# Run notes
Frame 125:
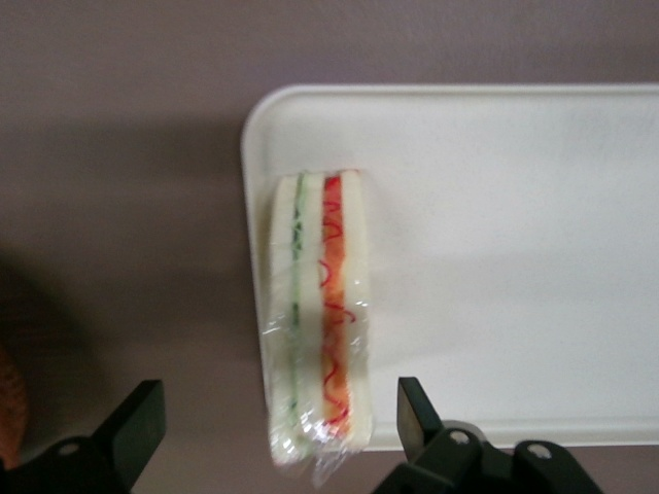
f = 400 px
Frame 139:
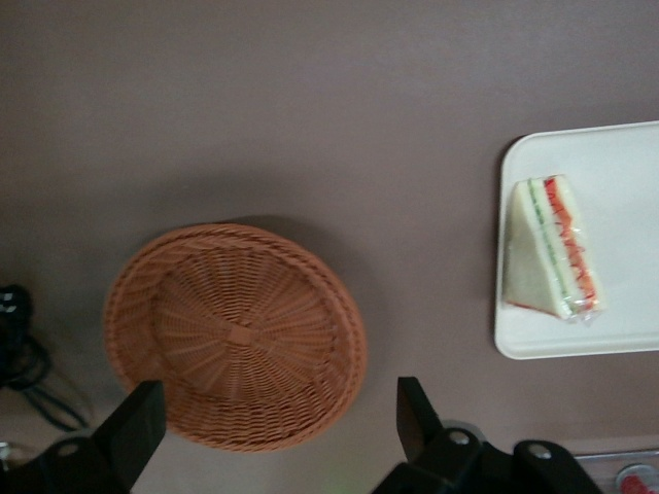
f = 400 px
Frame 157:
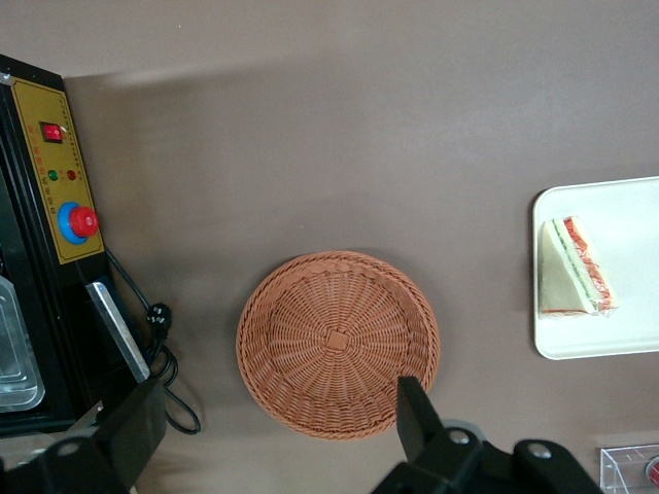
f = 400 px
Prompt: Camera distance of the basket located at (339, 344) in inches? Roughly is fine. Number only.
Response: 24

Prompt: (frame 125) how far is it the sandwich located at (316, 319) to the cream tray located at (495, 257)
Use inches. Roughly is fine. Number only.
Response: 5

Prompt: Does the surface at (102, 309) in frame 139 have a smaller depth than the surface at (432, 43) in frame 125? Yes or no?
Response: No.

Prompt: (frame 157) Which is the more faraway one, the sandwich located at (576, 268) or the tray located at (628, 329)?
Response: tray

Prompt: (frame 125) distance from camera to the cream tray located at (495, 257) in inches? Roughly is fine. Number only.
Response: 10

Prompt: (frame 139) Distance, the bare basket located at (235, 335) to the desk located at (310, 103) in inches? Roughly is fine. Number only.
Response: 11

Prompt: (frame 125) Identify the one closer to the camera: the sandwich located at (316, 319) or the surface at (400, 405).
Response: surface at (400, 405)

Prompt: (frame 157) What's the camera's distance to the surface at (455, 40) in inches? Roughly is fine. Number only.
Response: 21

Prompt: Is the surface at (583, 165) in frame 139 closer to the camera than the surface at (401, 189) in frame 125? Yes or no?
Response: No.

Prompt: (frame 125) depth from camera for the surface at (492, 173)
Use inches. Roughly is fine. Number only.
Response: 9

